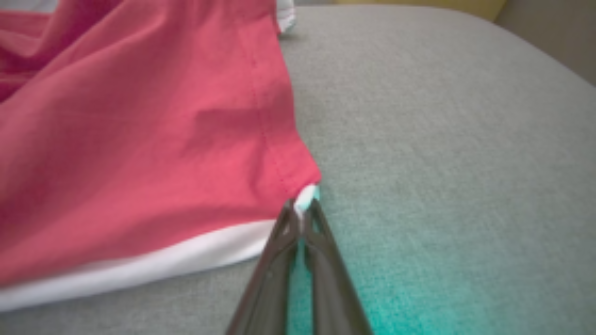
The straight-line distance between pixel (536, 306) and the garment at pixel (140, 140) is 17.9 cm.
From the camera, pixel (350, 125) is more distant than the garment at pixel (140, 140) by 2.7 cm.
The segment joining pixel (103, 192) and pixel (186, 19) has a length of 9.0 cm.
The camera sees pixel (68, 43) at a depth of 10.4 cm.
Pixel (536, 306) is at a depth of 8.5 cm.
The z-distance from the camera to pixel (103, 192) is 9.4 cm.
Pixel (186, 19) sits 11.0 cm from the camera.
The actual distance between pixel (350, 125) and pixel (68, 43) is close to 14.7 cm.
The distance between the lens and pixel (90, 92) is 9.3 cm.
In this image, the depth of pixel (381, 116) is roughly 13.5 cm.
